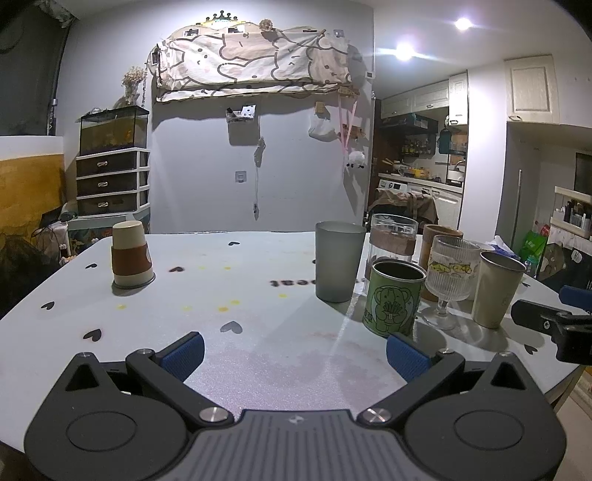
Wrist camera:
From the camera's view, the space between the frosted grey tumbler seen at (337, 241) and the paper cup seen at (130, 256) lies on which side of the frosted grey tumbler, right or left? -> Left
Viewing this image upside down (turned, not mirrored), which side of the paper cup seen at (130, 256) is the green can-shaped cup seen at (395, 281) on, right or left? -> Left
